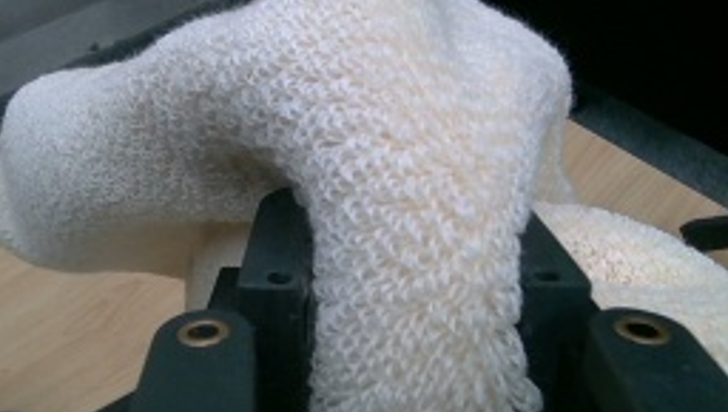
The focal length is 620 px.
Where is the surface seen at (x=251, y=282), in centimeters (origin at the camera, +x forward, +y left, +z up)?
(7.6, 1.4, -1.0)

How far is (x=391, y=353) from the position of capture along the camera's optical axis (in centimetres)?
7.7

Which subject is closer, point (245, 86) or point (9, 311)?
point (245, 86)

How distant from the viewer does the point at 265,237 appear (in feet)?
0.283

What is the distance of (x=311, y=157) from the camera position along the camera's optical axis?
0.085 meters

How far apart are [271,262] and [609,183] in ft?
1.650

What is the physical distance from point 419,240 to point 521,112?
0.029 meters

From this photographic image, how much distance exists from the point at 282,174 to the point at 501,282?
36mm

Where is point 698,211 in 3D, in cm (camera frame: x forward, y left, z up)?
(51.9, -27.1, -0.5)

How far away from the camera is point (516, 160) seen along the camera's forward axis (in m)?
0.090

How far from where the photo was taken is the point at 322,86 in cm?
8.3

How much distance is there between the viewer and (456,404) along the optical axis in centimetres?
7.7

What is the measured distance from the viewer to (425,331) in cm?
7.8

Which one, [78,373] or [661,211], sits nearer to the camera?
[78,373]

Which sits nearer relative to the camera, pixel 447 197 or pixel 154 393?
pixel 154 393

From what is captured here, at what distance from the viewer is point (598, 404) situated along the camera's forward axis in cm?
7.1

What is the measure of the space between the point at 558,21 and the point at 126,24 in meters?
1.074

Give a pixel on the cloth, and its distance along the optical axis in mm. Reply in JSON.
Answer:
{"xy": [391, 211], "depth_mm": 81}
